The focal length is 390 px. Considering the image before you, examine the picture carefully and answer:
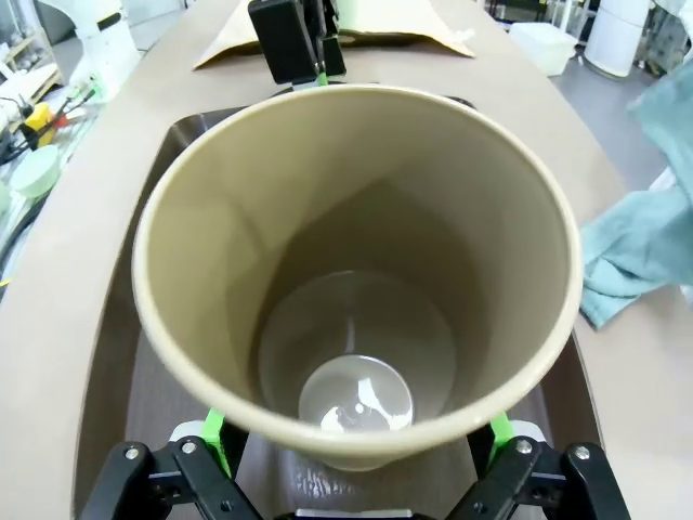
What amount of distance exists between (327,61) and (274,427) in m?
0.30

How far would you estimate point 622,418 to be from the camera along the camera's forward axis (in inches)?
7.54

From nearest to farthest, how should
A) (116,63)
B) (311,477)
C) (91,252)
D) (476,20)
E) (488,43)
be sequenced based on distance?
(311,477), (91,252), (488,43), (476,20), (116,63)

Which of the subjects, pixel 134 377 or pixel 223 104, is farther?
pixel 223 104

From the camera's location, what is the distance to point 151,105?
0.41 metres

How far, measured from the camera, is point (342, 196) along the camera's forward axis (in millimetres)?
123

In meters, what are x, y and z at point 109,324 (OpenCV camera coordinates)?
(-0.153, 0.035, 0.215)

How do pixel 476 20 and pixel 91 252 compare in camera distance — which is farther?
pixel 476 20

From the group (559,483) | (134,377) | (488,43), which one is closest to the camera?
(559,483)

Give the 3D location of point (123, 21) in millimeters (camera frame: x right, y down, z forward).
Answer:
(-486, -529, 617)

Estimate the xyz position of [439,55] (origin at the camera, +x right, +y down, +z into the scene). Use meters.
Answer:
(0.112, -0.273, 0.443)

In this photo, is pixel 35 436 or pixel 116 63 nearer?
pixel 35 436

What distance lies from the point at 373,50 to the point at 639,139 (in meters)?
2.15

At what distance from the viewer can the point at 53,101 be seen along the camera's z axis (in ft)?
2.49

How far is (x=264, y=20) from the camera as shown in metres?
0.19

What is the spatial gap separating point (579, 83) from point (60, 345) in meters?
2.82

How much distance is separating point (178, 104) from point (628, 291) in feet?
1.58

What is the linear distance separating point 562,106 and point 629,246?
0.23 m

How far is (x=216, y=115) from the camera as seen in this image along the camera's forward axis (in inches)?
13.19

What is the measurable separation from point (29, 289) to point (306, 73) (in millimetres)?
291

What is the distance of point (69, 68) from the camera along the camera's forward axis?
2670mm

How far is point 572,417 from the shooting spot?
0.18m

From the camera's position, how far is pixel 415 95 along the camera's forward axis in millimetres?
93
